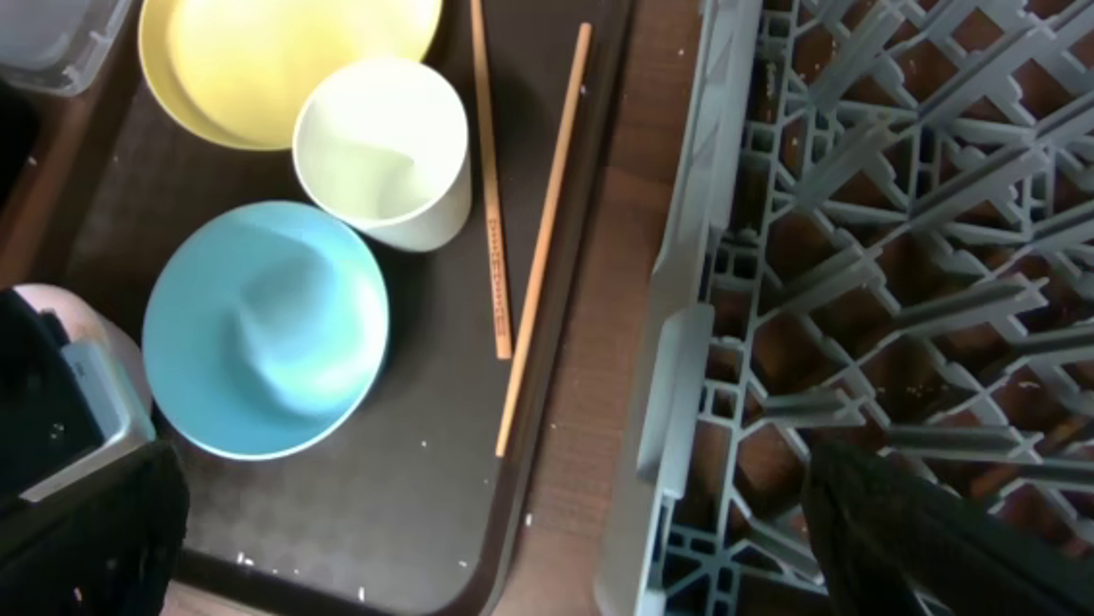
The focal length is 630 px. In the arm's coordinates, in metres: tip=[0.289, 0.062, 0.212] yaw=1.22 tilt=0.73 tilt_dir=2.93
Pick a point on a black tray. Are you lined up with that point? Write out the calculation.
Black tray: at (364, 525)
Going straight down, the gripper lands at: (538, 466)
Gap right in the picture ≈ -0.085 m
Gap up in the picture ≈ -0.029 m
Picture right, in the arm's axes = (cos(yaw), sin(yaw)) = (cos(1.22), sin(1.22)) = (0.344, 0.939)
Picture up, in the arm's axes = (-sin(yaw), cos(yaw)) = (-0.939, 0.344)
Move = gap right × picture right + gap up × picture up = -0.085 × (0.344, 0.939) + (-0.029) × (-0.939, 0.344) = (-0.002, -0.090) m
Goal = tip + move = (0.289, 0.062) + (-0.002, -0.090) = (0.287, -0.028) m
Distance to move = √((-0.002)² + (-0.090)²) = 0.090 m
Lined up (within 0.02 m)? 0.090 ≥ 0.02, so no
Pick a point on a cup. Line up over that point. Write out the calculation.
Cup: at (382, 159)
Going straight down, the gripper lands at: (538, 466)
Gap right in the picture ≈ -0.081 m
Gap up in the picture ≈ 0.157 m
Picture right, in the arm's axes = (cos(yaw), sin(yaw)) = (cos(1.22), sin(1.22)) = (0.344, 0.939)
Picture up, in the arm's axes = (-sin(yaw), cos(yaw)) = (-0.939, 0.344)
Move = gap right × picture right + gap up × picture up = -0.081 × (0.344, 0.939) + 0.157 × (-0.939, 0.344) = (-0.175, -0.022) m
Goal = tip + move = (0.289, 0.062) + (-0.175, -0.022) = (0.114, 0.040) m
Distance to move = √((-0.175)² + (-0.022)²) = 0.176 m
Already lined up (within 0.02 m)? 0.176 ≥ 0.02, so no
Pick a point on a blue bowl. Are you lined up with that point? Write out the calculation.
Blue bowl: at (266, 322)
Going straight down, the gripper lands at: (538, 466)
Gap right in the picture ≈ -0.144 m
Gap up in the picture ≈ 0.072 m
Picture right, in the arm's axes = (cos(yaw), sin(yaw)) = (cos(1.22), sin(1.22)) = (0.344, 0.939)
Picture up, in the arm's axes = (-sin(yaw), cos(yaw)) = (-0.939, 0.344)
Move = gap right × picture right + gap up × picture up = -0.144 × (0.344, 0.939) + 0.072 × (-0.939, 0.344) = (-0.117, -0.110) m
Goal = tip + move = (0.289, 0.062) + (-0.117, -0.110) = (0.172, -0.048) m
Distance to move = √((-0.117)² + (-0.110)²) = 0.161 m
Lined up (within 0.02 m)? 0.161 ≥ 0.02, so no
